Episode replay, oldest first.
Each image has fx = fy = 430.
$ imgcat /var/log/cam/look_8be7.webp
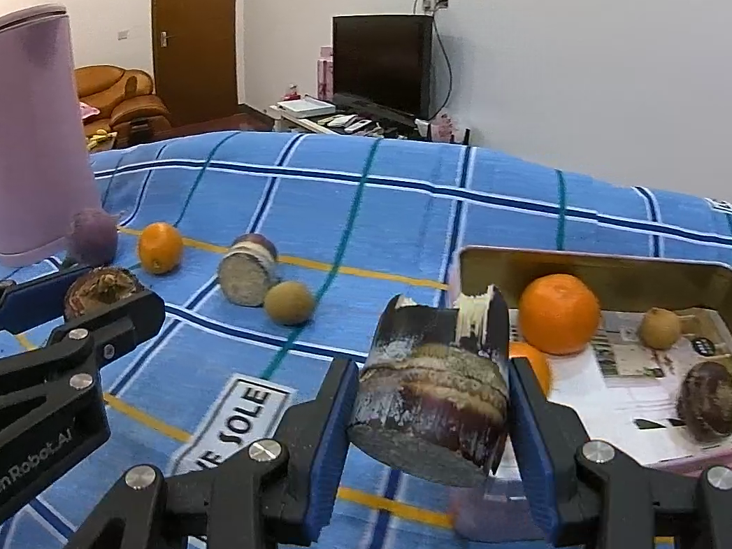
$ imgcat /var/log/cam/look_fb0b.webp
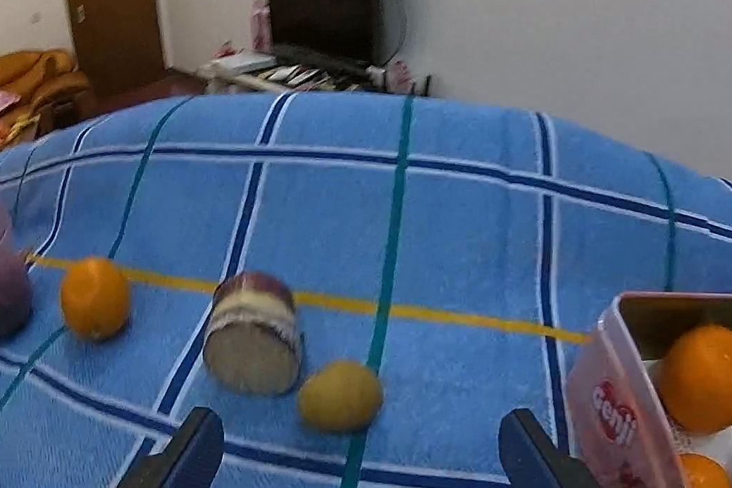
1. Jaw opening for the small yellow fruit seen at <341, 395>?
My estimate is 3.0 cm.
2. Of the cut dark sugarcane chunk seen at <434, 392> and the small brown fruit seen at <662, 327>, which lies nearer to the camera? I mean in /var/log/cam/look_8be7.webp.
The nearer one is the cut dark sugarcane chunk.
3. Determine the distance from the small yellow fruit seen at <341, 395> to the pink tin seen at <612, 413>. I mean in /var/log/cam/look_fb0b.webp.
They're about 9.4 cm apart.
